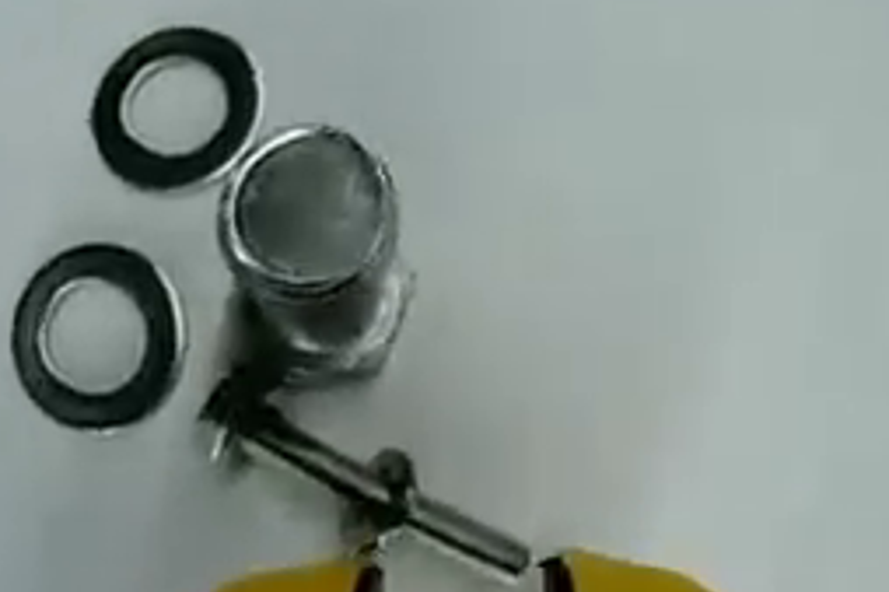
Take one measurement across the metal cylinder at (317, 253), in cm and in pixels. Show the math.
Real size ≈ 1.7 cm
Edge pixels: (230, 266), (396, 242)
Size in pixels = √((396 − 230)² + (266 − 242)²) = 168 px
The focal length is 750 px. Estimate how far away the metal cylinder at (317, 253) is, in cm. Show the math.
Depth = focal length × real size ÷ size in pixels = 750 × 1.7 ÷ 168 = 7.6 cm
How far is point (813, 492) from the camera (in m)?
0.14
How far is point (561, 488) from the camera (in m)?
0.14
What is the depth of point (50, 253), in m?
0.14
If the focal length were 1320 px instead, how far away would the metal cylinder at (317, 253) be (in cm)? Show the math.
Depth = focal length × real size ÷ size in pixels = 1320 × 1.7 ÷ 168 = 13.4 cm
